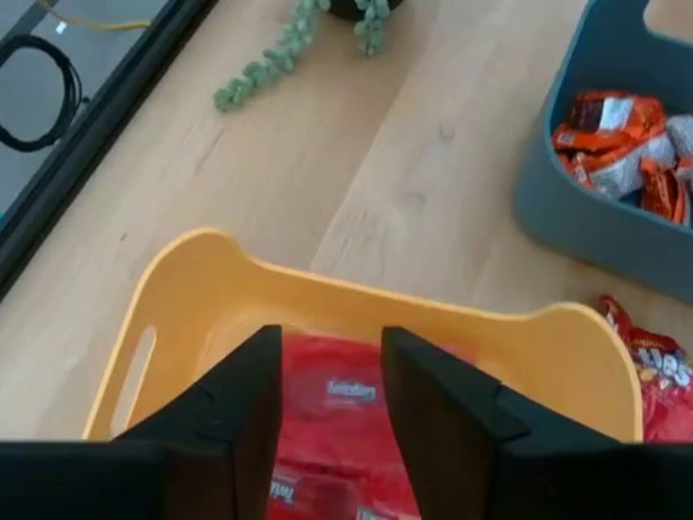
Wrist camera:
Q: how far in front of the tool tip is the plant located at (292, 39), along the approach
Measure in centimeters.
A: The plant located at (292, 39) is 25.5cm ahead.
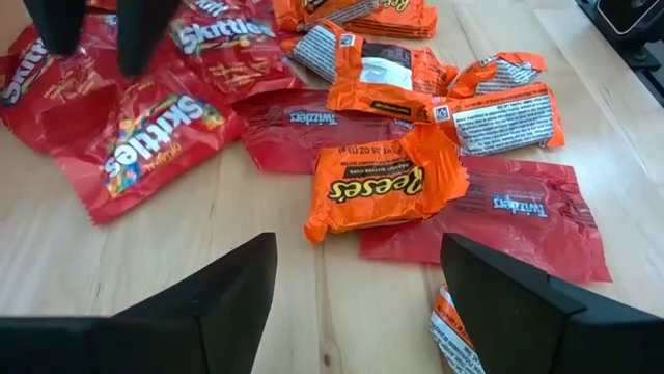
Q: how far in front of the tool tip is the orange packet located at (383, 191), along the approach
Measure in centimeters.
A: The orange packet located at (383, 191) is 4.5cm ahead.
